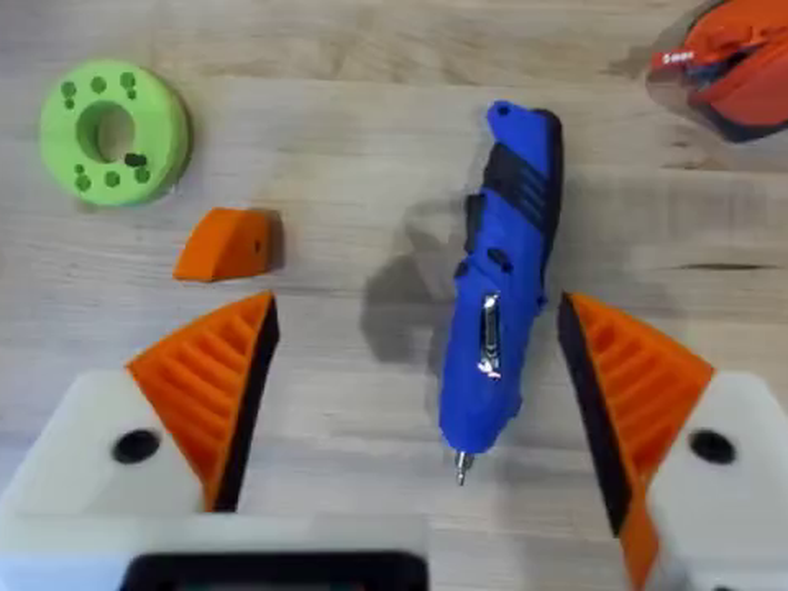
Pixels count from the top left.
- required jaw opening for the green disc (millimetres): 92
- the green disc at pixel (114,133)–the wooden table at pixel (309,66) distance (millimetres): 133
